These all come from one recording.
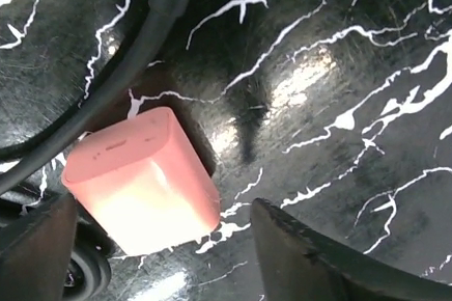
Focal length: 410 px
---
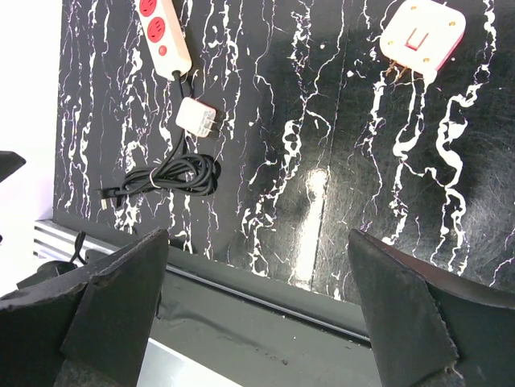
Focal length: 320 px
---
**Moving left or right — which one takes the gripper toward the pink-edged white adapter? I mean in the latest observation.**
Right.

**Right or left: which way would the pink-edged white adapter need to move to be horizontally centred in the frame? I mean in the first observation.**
Right.

